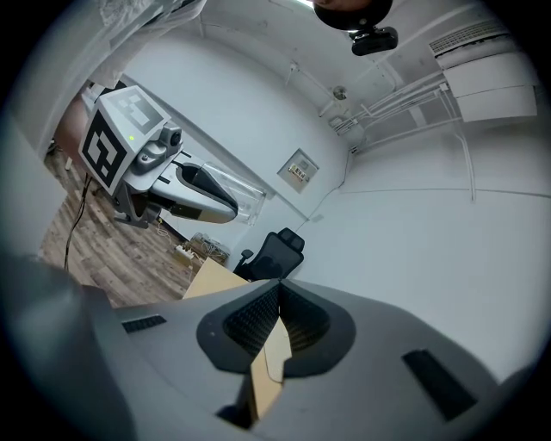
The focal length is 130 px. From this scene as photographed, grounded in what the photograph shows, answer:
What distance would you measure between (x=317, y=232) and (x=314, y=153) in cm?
117.6

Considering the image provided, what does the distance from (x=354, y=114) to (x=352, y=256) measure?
6.285 ft

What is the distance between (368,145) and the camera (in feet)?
5.39

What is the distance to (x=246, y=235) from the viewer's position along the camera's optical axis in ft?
5.91

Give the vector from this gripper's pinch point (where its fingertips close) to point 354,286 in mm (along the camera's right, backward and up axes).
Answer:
(623, -770, -495)

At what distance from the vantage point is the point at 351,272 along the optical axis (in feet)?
3.20

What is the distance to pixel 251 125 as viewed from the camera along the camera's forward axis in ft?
5.10

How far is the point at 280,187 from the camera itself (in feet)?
5.86

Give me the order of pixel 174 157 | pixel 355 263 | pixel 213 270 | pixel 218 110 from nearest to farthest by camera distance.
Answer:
1. pixel 174 157
2. pixel 213 270
3. pixel 355 263
4. pixel 218 110

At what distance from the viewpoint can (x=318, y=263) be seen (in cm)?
137.3

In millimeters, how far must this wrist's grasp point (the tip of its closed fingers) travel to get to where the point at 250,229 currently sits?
1744

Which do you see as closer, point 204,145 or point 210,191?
point 210,191

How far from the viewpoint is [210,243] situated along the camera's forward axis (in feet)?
4.95

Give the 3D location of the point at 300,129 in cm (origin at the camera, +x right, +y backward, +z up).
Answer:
(34.5, -171.3, 131.6)

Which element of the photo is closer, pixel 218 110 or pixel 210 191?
pixel 210 191

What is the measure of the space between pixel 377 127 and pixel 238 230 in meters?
2.47

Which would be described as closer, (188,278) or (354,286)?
(354,286)

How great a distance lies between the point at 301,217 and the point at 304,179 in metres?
0.56

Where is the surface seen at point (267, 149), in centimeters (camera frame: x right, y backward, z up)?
(-13.2, -166.1, 93.6)

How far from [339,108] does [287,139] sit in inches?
36.99

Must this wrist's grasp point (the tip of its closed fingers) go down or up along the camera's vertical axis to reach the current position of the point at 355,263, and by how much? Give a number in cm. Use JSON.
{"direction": "down", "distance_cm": 34.4}

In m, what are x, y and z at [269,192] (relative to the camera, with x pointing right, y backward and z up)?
(-0.099, -1.813, 0.356)

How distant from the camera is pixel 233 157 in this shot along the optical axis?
63.05 inches

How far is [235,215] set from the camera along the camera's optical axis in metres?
0.17

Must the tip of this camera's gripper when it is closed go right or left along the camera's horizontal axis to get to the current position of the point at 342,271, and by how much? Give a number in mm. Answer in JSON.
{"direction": "right", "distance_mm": 599}

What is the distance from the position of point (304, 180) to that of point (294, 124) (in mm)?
865

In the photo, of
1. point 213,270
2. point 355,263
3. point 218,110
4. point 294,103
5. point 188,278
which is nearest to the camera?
point 213,270
